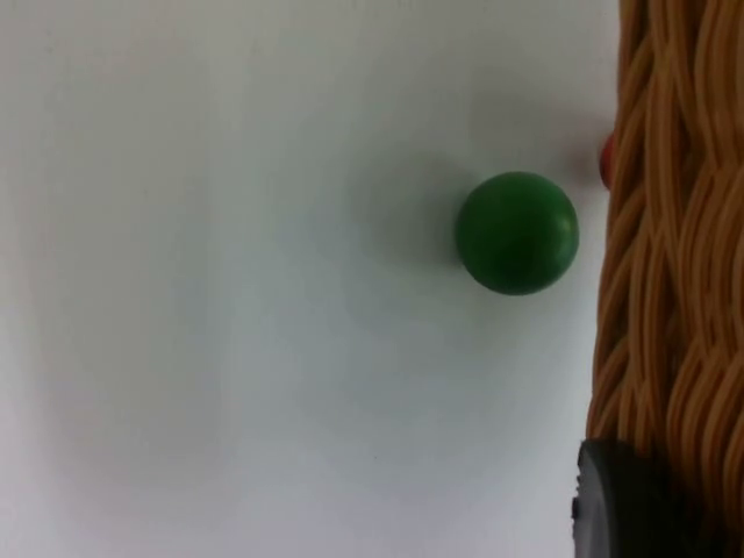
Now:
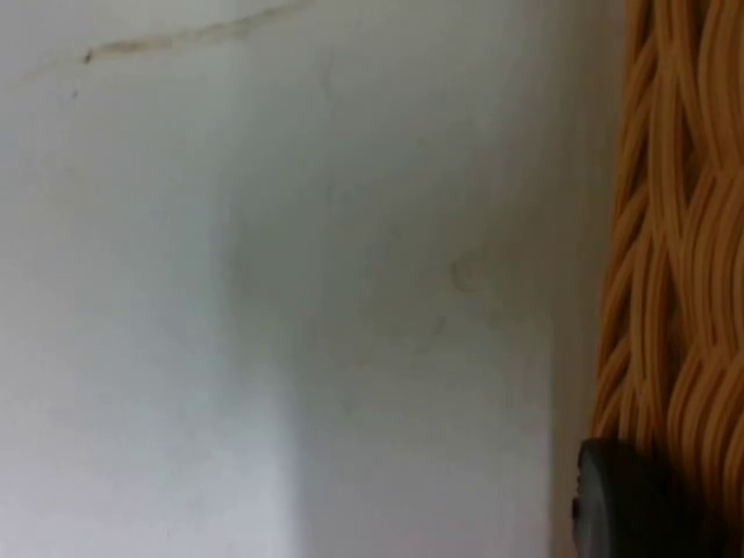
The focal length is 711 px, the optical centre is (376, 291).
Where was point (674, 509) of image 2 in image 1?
on the gripper
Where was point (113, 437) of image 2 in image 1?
out of view
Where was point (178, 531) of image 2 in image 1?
out of view
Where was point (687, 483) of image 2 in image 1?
on the gripper
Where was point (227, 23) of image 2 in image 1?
out of view
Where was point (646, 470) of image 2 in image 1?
on the gripper
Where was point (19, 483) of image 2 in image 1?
out of view
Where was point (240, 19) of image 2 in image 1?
out of view
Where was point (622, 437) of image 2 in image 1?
on the gripper
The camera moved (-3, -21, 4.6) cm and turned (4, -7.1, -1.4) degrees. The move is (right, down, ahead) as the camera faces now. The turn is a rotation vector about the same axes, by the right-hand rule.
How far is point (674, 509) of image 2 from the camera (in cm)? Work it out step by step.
In image 1: it moves with the camera, so can't triangulate
Depth by eye ≈ 11.7 cm
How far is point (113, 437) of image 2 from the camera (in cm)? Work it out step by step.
In image 1: out of view, so can't triangulate
Depth by eye ≈ 14.0 cm
